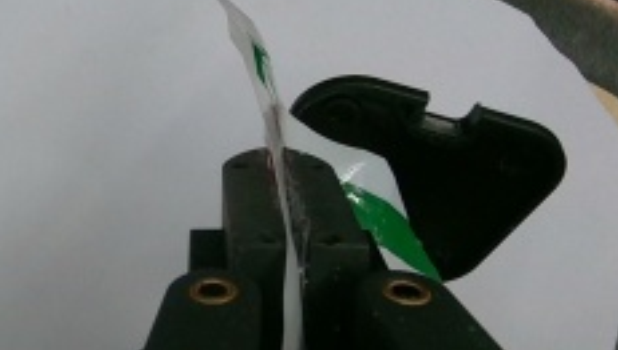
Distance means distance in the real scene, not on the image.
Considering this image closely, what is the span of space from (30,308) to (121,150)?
9.0 centimetres

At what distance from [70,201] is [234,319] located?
0.766ft

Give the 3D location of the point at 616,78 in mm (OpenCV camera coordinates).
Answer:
(679, -217, 1404)

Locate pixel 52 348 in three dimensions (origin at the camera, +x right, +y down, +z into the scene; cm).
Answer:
(-11.3, 7.7, 24.3)

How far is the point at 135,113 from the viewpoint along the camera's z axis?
305mm

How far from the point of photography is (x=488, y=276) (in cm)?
32.0

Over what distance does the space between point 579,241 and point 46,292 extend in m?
0.28

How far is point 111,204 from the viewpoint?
27.9 centimetres

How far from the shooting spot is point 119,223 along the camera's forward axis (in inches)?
10.86

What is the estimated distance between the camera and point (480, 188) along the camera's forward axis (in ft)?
0.54

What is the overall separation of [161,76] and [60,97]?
2.26 inches

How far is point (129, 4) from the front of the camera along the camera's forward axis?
1.104 feet

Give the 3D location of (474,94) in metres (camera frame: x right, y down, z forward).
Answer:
(0.099, -0.049, 0.372)

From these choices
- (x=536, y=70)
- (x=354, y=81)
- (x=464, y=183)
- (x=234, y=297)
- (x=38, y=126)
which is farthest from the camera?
(x=536, y=70)

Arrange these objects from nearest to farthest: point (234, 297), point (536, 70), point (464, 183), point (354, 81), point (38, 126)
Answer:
point (234, 297)
point (354, 81)
point (464, 183)
point (38, 126)
point (536, 70)

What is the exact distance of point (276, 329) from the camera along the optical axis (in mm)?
83

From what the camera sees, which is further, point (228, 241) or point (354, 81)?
point (354, 81)

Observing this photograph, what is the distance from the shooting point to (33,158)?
277 mm

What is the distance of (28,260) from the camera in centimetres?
25.6

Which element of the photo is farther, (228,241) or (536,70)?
(536,70)

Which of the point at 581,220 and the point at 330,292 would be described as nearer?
the point at 330,292

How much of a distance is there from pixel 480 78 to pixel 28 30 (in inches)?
10.79

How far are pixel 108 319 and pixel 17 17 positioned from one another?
18.3cm
